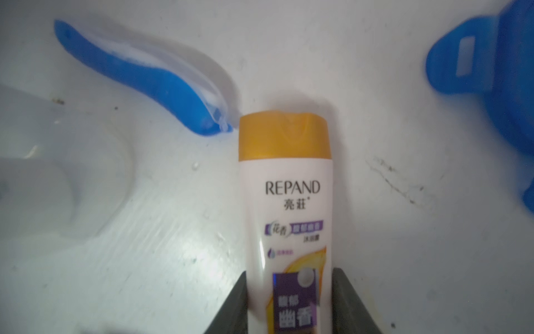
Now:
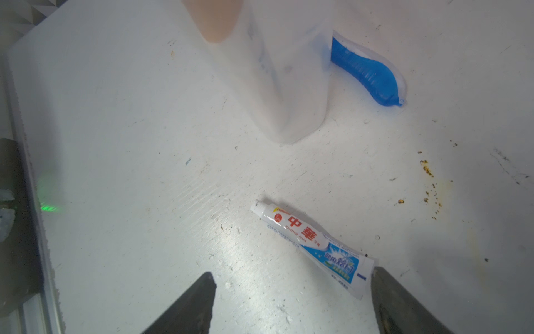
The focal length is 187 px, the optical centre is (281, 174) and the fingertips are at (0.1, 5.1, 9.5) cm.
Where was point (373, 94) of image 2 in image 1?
[185, 121]
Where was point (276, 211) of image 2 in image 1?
out of view
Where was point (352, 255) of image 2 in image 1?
out of view
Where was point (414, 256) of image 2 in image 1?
out of view
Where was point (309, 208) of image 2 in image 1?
[149, 328]
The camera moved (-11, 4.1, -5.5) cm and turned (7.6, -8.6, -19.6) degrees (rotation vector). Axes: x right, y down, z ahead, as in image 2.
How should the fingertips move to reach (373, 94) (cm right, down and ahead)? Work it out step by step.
Same point in image 1: (185, 121)
Lens distortion: small
With the camera's turn undone = (185, 121) rotated by (-7.6, 8.6, 19.6) degrees = (237, 127)
Parallax in x = 237 - 373 = -136 px
Pixels from centre = 237 - 281 = -44 px
Depth = (focal length * move right - pixels from centre * move ahead) / parallax = (187 * (-11) - (-44) * (-5.5)) / (-136) = (-2057 - 242) / (-136) = -2299 / (-136) = 16.9 cm
Right of the camera ≈ 8.3 cm
Down from the camera ≈ -6.8 cm
From the fingertips = (right, down, depth) - fingertips = (8.3, -6.8, 16.9) - (0.1, 5.1, 9.5) = (8.2, -11.9, 7.4) cm
Would closing now pinch that exact spot? no
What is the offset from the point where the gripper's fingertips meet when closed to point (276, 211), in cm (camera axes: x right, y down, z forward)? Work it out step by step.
Same point in image 1: out of view, so can't triangulate
Depth by eye ≈ 15.8 cm
Right of the camera ≈ -0.4 cm
Down from the camera ≈ 2.9 cm
From the fingertips = (right, down, depth) - fingertips = (-0.4, 2.9, 15.8) - (0.1, 5.1, 9.5) = (-0.5, -2.2, 6.3) cm
Would closing now pinch that exact spot? no
